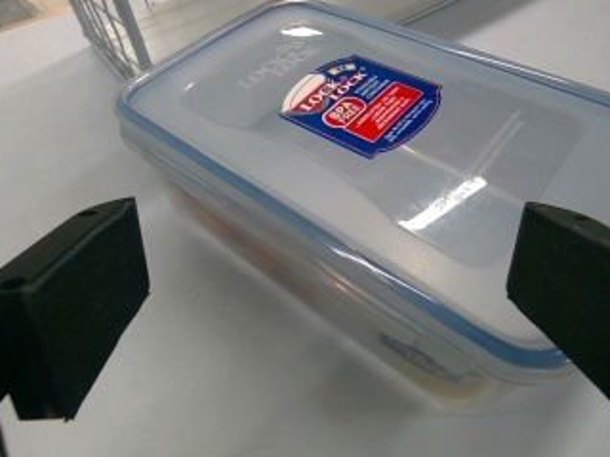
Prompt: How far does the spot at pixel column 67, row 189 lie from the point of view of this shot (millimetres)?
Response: 237 mm

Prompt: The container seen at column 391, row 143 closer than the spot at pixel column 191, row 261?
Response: Yes

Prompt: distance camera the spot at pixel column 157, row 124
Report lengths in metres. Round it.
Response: 0.17 m

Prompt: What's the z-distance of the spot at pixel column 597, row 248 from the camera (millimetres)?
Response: 74 mm

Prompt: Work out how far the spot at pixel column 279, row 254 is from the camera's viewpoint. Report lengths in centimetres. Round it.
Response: 14 cm

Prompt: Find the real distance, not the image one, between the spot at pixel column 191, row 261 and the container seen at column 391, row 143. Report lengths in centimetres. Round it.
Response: 11 cm

